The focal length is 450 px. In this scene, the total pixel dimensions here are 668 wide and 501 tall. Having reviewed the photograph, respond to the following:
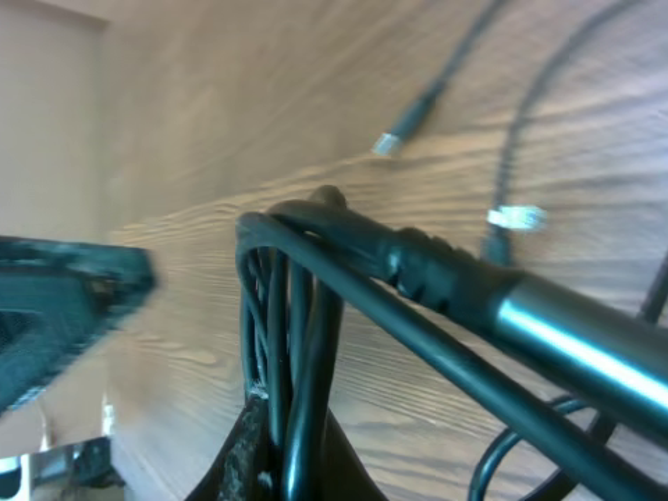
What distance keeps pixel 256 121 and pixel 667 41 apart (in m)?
0.295

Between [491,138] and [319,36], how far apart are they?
16.7 centimetres

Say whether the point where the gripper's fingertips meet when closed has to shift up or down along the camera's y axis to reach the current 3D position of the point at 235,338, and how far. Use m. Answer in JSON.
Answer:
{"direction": "down", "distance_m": 0.051}

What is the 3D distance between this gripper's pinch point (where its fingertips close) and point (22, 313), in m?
0.071

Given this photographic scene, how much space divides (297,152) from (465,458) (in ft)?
0.777

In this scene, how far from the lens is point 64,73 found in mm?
770

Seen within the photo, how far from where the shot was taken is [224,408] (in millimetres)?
452

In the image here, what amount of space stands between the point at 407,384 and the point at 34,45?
0.844 meters

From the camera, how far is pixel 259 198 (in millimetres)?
394

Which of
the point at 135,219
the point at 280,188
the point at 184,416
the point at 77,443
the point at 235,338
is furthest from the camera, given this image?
the point at 77,443

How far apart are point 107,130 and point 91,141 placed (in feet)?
0.138

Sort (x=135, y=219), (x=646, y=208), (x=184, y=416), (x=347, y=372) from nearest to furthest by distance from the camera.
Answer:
1. (x=646, y=208)
2. (x=347, y=372)
3. (x=184, y=416)
4. (x=135, y=219)

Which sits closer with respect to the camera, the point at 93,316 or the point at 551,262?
the point at 93,316

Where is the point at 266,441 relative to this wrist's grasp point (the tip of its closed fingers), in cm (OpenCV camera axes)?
(-0.3, -0.4, -2.4)

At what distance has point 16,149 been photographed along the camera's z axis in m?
0.717

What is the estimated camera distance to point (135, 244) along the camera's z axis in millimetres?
671

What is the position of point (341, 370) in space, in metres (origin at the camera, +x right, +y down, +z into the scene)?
(0.005, 0.084, 0.318)

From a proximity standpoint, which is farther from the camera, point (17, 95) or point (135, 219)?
point (17, 95)

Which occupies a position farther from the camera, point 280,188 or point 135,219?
point 135,219

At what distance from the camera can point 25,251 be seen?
0.491 ft

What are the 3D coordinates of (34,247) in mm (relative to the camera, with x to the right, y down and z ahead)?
(-107, -1, 152)

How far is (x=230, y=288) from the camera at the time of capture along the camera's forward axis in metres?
0.437

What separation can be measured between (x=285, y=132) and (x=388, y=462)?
0.251 metres

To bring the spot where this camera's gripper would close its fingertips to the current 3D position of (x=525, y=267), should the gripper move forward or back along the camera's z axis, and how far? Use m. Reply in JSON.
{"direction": "forward", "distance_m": 0.124}

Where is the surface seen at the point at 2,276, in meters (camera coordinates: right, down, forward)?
(-0.080, 0.006, 0.102)

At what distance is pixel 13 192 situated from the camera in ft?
2.349

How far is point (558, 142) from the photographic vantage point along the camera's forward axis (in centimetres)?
20.6
